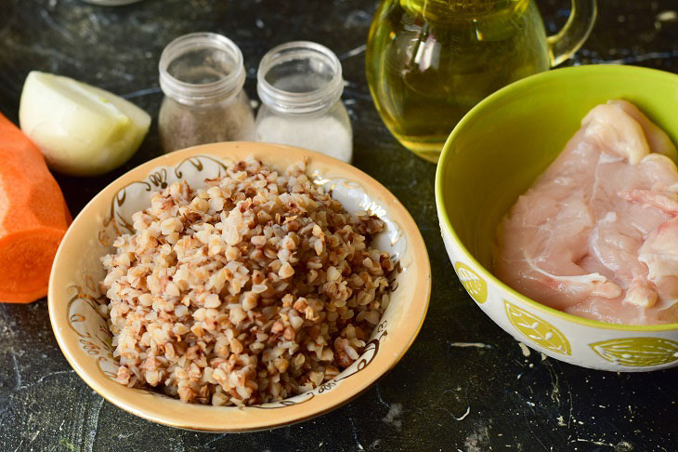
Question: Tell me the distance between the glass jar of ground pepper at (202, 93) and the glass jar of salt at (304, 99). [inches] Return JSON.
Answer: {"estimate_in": 2.2}

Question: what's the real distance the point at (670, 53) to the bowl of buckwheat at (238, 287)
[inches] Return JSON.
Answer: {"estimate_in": 13.7}

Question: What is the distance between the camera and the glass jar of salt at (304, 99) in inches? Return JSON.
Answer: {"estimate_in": 23.2}

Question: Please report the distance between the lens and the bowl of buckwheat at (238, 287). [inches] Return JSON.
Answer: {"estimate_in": 19.6}

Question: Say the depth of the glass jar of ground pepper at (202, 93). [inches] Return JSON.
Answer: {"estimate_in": 23.7}

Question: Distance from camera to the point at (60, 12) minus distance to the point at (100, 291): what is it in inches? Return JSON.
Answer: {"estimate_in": 7.7}

